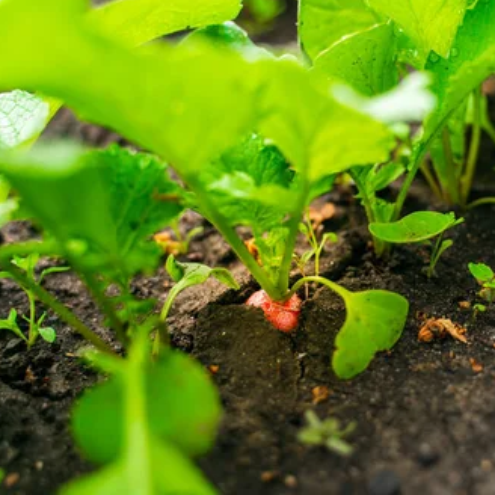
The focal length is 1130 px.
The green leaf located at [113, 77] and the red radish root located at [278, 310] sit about 14.1 centimeters from each other.
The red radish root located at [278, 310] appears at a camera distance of 43.3 centimeters.
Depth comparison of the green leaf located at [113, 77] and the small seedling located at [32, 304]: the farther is the small seedling.
